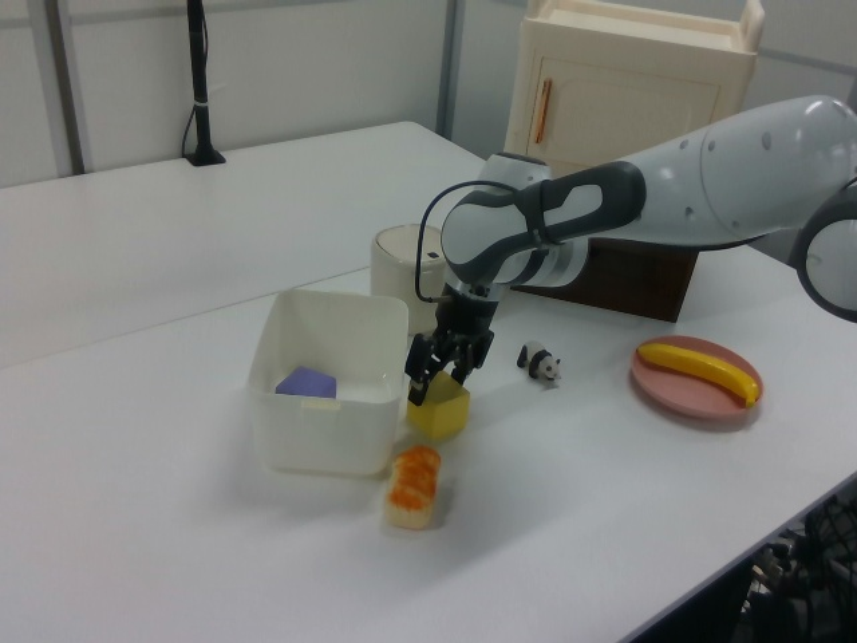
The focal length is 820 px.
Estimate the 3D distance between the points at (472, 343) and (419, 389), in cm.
9.2
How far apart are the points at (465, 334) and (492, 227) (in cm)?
22.8
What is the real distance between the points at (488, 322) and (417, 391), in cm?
13.1
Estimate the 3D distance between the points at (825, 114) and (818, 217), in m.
0.10
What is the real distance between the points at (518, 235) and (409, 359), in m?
0.29
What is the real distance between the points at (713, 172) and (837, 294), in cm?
16.0
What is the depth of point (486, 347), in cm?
112.8
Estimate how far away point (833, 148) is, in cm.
64.1
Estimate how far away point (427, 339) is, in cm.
103.4
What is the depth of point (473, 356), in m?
1.11
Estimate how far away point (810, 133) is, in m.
0.64
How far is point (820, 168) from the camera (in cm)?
64.5
